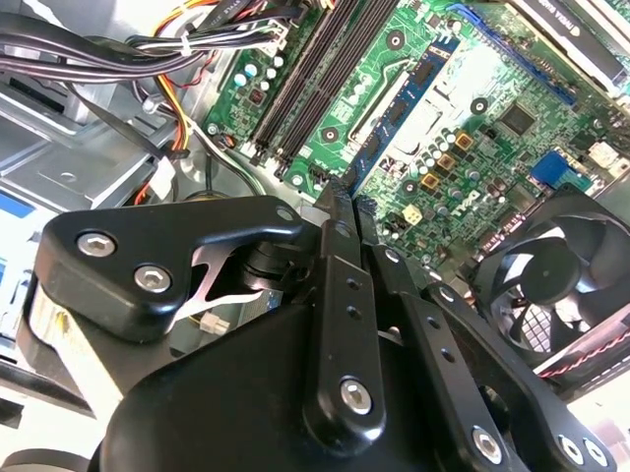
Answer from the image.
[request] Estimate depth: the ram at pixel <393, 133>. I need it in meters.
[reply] 0.180 m
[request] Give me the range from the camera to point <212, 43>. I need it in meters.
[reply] 0.197 m
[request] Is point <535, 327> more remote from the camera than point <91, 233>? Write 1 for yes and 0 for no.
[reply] 1
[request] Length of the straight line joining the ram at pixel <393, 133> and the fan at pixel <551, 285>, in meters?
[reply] 0.130 m
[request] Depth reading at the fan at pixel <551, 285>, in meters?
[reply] 0.219 m
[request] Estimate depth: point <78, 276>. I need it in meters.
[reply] 0.067 m
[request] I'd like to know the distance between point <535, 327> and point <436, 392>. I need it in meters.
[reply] 0.184 m
